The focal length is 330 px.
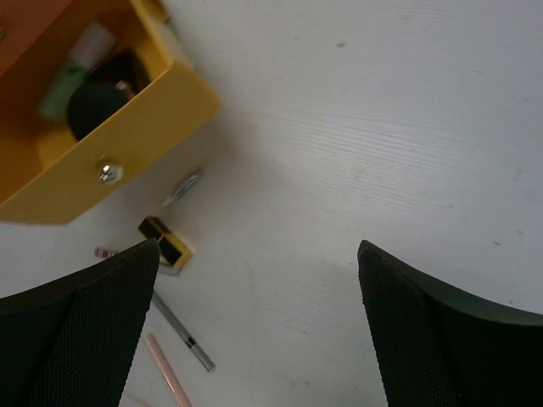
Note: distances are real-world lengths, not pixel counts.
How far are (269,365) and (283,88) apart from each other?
32.0cm

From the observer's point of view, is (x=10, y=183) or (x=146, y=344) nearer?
(x=10, y=183)

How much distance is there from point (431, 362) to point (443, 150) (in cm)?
30.2

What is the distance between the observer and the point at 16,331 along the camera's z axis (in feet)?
0.215

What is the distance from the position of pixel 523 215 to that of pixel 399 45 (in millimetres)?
215

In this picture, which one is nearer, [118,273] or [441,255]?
[118,273]

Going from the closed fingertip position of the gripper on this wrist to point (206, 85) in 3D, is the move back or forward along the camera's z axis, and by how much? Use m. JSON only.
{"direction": "forward", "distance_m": 0.128}

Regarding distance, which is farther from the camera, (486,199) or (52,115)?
(52,115)

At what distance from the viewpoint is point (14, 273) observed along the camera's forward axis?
51.2 centimetres

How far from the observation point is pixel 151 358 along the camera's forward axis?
0.416 m

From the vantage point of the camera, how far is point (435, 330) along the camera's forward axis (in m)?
0.078

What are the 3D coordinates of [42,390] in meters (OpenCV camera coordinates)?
(-0.053, 0.042, 0.075)

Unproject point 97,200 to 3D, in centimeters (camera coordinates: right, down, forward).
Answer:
(-17.5, -0.8, 33.1)

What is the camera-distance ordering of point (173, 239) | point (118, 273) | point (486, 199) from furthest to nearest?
point (173, 239) > point (486, 199) > point (118, 273)

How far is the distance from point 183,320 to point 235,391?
0.103m

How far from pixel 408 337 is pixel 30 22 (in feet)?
1.156

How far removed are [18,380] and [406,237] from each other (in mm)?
328

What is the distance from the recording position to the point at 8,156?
0.345 m

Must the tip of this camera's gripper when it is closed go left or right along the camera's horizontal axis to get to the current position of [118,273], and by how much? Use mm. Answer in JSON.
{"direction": "left", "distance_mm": 44}

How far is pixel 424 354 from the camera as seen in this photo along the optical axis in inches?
3.30

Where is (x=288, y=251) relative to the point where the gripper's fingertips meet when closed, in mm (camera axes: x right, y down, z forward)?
(25, 32, 225)

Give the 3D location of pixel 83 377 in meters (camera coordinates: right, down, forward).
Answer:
(-0.051, 0.046, 0.089)

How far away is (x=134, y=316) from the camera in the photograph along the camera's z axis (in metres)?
0.123

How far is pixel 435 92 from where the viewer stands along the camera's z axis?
13.47 inches

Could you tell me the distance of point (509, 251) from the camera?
1.002 ft

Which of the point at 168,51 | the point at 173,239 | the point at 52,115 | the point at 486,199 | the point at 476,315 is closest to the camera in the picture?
the point at 476,315

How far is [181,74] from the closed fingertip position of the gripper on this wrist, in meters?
0.168
